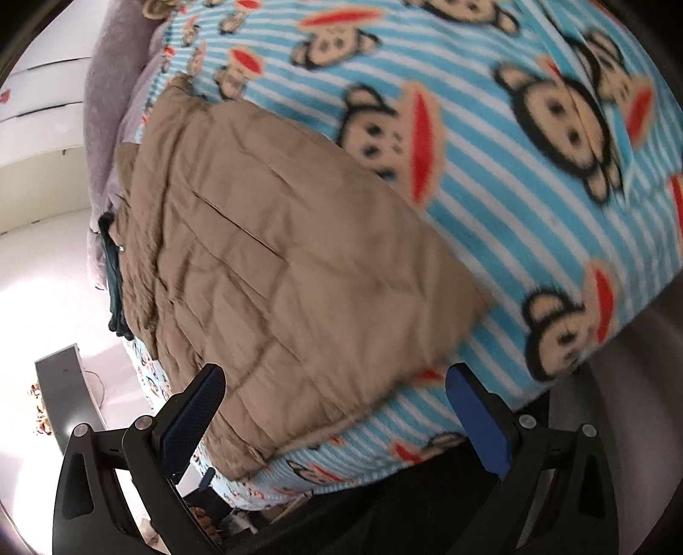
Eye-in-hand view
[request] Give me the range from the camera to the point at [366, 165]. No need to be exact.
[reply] 14cm.
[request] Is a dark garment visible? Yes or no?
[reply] Yes.
